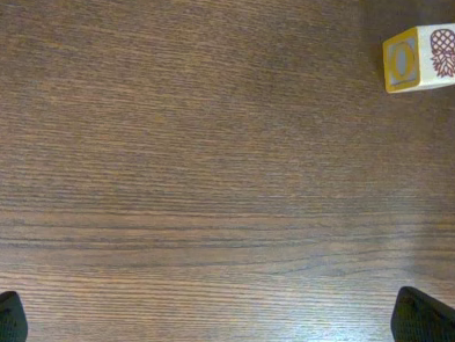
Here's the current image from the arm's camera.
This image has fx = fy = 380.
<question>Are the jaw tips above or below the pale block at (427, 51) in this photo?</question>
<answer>below</answer>
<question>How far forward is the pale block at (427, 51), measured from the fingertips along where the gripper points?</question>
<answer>0.13 metres</answer>
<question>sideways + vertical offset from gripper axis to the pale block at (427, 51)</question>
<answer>right 0.11 metres; up 0.05 metres</answer>
